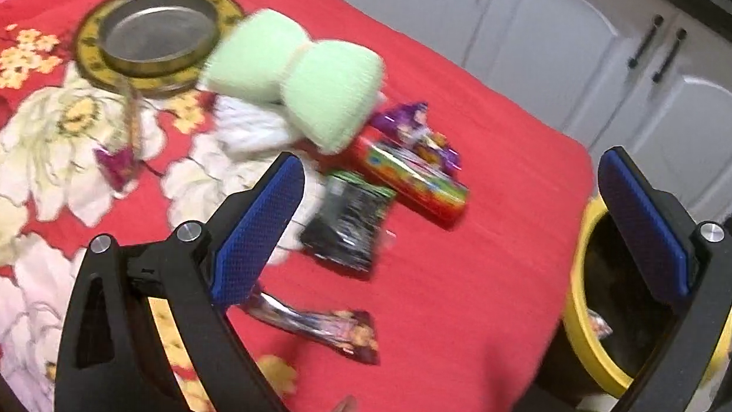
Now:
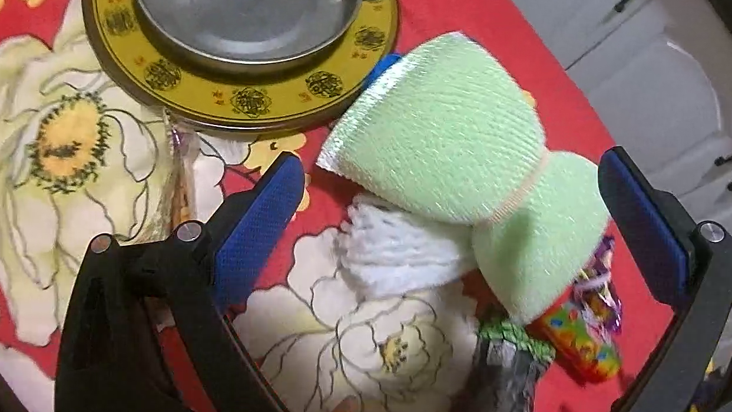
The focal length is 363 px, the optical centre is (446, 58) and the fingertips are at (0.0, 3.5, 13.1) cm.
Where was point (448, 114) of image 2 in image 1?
[251, 40]
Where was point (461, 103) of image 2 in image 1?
[257, 34]
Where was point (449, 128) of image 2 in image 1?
[251, 46]
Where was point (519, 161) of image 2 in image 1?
[290, 49]
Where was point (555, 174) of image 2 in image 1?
[316, 51]
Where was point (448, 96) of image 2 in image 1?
[250, 33]
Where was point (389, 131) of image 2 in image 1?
[224, 57]
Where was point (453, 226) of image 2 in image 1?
[271, 102]
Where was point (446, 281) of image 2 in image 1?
[282, 143]
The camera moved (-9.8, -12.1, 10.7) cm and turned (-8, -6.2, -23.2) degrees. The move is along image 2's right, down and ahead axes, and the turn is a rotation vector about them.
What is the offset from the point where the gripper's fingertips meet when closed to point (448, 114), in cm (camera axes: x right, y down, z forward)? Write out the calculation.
In image 1: (251, 40)
Lens distortion: too large to triangulate
Depth by eye ~ 14.4 cm
Right of the camera = (x - centre x) * depth / focal length = (448 - 446) * 14.4 / 363 = 0.1 cm
Down from the camera = (y - centre y) * depth / focal length = (114 - 58) * 14.4 / 363 = 2.2 cm
From the fingertips = (right, down, depth) - fingertips = (0.1, 2.2, 14.4) - (0.0, 3.5, 13.1) = (0.1, -1.3, 1.3) cm
Between the fingers? no
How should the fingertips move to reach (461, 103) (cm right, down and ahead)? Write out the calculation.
In image 1: (257, 34)
Lens distortion: too large to triangulate
Depth by eye ~ 14.7 cm
Right of the camera = (x - centre x) * depth / focal length = (461 - 446) * 14.7 / 363 = 0.6 cm
Down from the camera = (y - centre y) * depth / focal length = (103 - 58) * 14.7 / 363 = 1.8 cm
From the fingertips = (right, down, depth) - fingertips = (0.6, 1.8, 14.7) - (0.0, 3.5, 13.1) = (0.6, -1.7, 1.6) cm
Between the fingers? no
